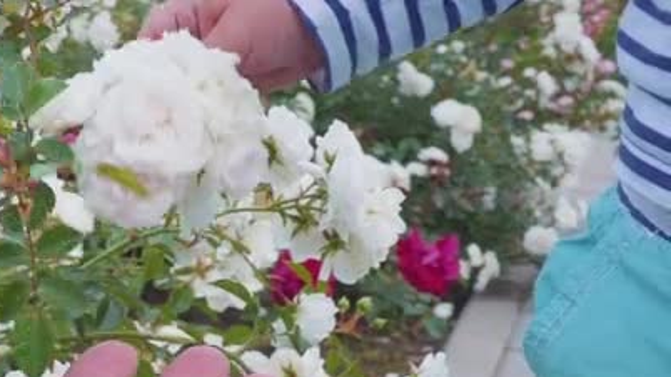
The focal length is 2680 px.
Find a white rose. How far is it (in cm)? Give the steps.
Position in the image: (287, 145)
Edges: (286, 107), (287, 184)
Apparent size = sqrt((287 - 286)^2 + (184 - 107)^2) = 77 px
True size ≈ 4.4 cm
Distance = focal length * true size / apparent size = 2680 * 4.4 / 77 = 153.1 cm
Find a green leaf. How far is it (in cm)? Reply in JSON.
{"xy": [32, 344], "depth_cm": 152.3}
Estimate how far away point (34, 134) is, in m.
1.468
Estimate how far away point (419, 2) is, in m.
1.557
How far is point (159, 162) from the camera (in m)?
1.361
